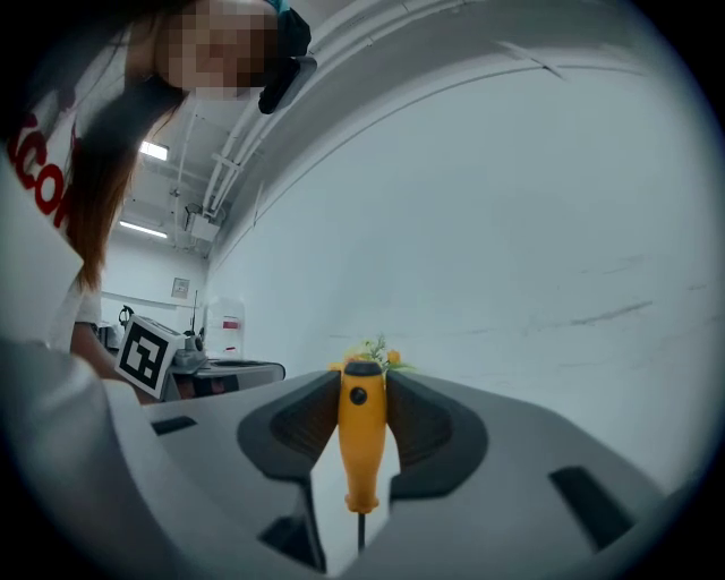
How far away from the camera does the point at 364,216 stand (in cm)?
62.7

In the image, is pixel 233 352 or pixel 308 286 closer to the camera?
pixel 308 286

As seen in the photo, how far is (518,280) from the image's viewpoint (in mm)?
312

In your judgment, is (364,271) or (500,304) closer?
(500,304)

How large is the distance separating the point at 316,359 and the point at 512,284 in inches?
27.02

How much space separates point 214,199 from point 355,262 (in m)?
2.424

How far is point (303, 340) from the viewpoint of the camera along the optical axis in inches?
27.86

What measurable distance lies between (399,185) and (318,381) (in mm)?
644

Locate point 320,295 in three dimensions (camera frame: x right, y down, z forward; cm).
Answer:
(-17.9, 3.9, 69.1)

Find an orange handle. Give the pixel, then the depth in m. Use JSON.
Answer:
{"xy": [360, 441], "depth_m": 0.086}

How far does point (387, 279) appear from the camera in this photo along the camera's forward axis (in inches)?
20.47

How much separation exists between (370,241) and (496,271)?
0.395 metres

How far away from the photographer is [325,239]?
28.90 inches

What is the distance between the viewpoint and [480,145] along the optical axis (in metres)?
0.390

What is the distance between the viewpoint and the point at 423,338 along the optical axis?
42.6 cm

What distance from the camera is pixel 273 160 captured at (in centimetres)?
161.7

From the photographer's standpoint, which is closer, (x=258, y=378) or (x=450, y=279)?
(x=258, y=378)

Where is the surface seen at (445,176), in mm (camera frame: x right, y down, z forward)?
(260, -347, 456)
